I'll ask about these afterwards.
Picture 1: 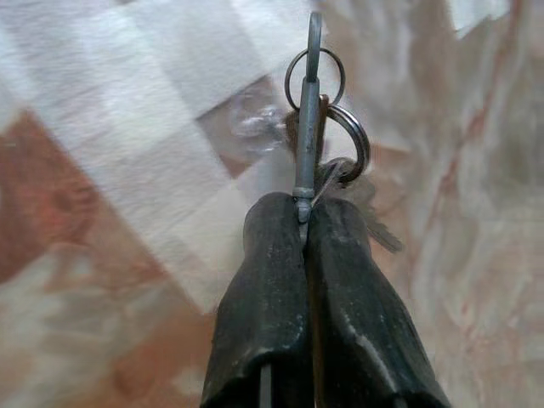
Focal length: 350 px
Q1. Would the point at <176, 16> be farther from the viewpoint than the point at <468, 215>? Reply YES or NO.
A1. NO.

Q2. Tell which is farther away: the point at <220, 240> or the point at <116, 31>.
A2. point at <220, 240>

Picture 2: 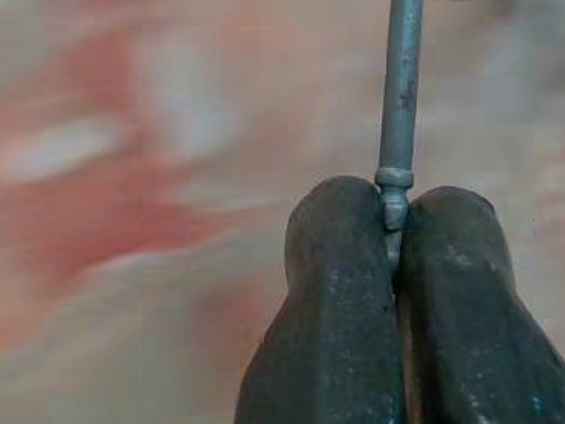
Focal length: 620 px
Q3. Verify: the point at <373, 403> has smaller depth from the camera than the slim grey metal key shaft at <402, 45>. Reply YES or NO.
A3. YES.

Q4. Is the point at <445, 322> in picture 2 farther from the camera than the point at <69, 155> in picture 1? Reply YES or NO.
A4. NO.

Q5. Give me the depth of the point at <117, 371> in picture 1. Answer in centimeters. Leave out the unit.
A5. 9.9

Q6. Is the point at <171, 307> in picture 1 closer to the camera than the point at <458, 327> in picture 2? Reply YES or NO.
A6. NO.

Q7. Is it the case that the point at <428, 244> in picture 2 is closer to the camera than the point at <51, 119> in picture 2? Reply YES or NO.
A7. YES.

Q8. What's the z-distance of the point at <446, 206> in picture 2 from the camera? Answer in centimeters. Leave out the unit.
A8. 8.8

